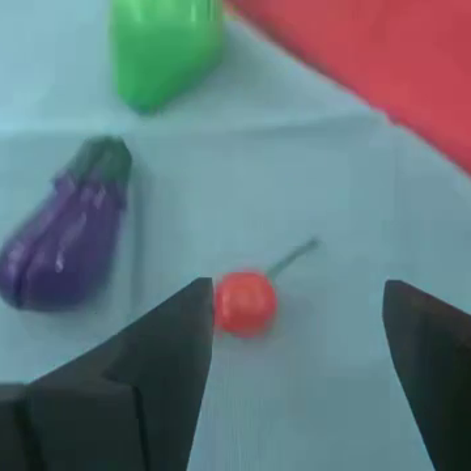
Query: Of the two ends of the x-interval covering the green pear and the purple eggplant, which, left or right, is set by the green pear?
1: left 2: right
Result: 2
Query: Is pulling the green pear to the right in the photo a way to move it away from the small red cherry at (x=245, y=302)?
1: no 2: yes
Result: 1
Query: Within the frame, could more equal-width items be lined up side by side to the right of the purple eggplant than to its left?
1: yes 2: no
Result: 1
Query: If y grows downward from the top of the photo, does the small red cherry at (x=245, y=302) have a bigger y than the green pear?
1: no 2: yes
Result: 2
Query: If you index the photo as a matrix with rows counted from the top, does the small red cherry at (x=245, y=302) sit in a later row than the purple eggplant?
1: no 2: yes
Result: 2
